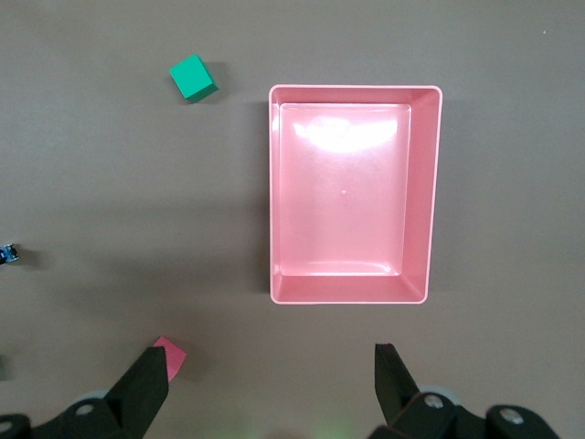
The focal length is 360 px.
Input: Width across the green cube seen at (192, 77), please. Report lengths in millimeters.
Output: 51
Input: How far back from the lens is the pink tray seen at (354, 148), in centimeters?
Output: 59.5
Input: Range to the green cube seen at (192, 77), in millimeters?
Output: 531
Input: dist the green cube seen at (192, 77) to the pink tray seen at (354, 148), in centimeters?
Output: 27.9
